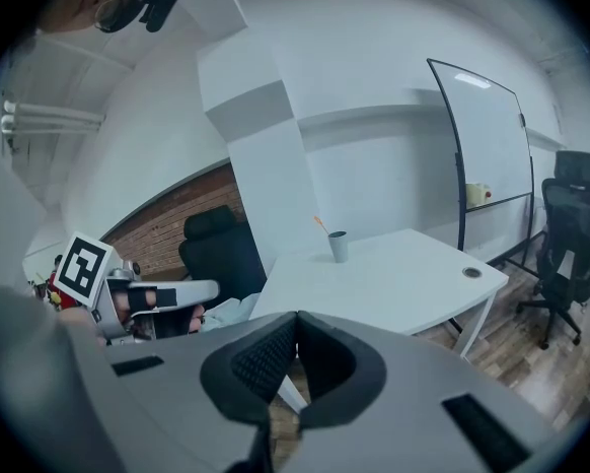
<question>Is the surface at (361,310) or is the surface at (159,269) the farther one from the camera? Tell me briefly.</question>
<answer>The surface at (159,269), I'd say.</answer>
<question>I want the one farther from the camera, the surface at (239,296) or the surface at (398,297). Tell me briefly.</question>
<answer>The surface at (239,296), by depth.</answer>
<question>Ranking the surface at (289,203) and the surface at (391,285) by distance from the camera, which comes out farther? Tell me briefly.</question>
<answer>The surface at (289,203) is the more distant one.</answer>
